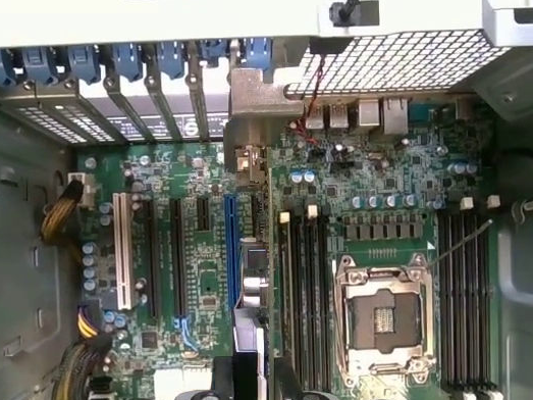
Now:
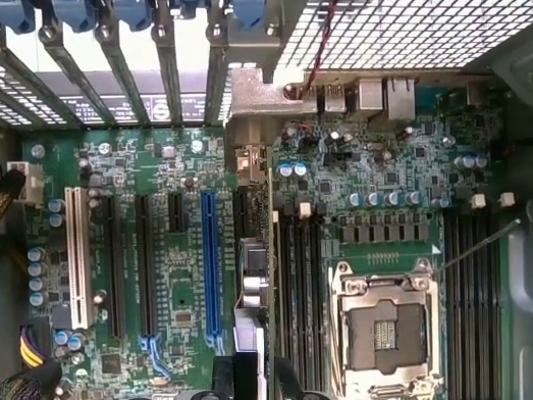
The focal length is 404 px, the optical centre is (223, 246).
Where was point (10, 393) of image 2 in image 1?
[76, 354]
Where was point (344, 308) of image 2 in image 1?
[348, 296]
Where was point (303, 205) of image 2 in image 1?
[310, 207]
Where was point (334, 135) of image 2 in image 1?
[339, 147]
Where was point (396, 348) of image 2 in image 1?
[394, 331]
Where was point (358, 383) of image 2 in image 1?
[359, 360]
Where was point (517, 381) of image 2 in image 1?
[504, 362]
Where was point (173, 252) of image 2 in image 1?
[201, 247]
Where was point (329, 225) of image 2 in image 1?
[334, 224]
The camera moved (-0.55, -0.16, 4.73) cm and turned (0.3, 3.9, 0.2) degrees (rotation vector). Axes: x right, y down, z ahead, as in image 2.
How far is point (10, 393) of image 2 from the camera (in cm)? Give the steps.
In image 1: (76, 354)
Lens distortion: small
Corrected for the turn = (76, 354) rotated by (-0.3, -3.9, -0.2) degrees = (44, 360)
Parallax in x = 44 - 10 = 34 px
Pixels from centre = 44 - 223 = -179 px
Depth = (focal length · move right - pixels from centre · move ahead) / parallax = (404 · (-0.55) - (-179) · 4.73) / 34 = (-222.2 - (-846.67)) / 34 = 624.47 / 34 = 18.4 cm
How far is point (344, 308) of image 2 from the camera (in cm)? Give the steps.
In image 1: (348, 296)
Lens distortion: small
Corrected for the turn = (348, 296) rotated by (-0.3, -3.9, -0.2) degrees = (319, 297)
Parallax in x = 319 - 344 = -25 px
Pixels from centre = 319 - 223 = 96 px
Depth = (focal length · move right - pixels from centre · move ahead) / parallax = (404 · (-0.55) - 96 · 4.73) / (-25) = (-222.2 - 454.08) / (-25) = -676.28 / (-25) = 27.1 cm
